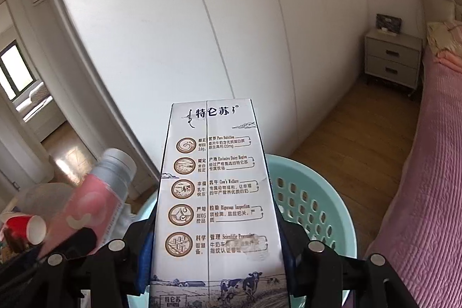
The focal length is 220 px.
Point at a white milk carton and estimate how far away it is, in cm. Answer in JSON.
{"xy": [215, 212], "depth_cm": 8.9}
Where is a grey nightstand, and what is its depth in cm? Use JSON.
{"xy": [393, 59], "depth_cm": 109.7}
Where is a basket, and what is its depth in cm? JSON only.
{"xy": [318, 205], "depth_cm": 22.9}
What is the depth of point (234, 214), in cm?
8.8
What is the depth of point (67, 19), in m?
0.330
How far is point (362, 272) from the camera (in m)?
0.059
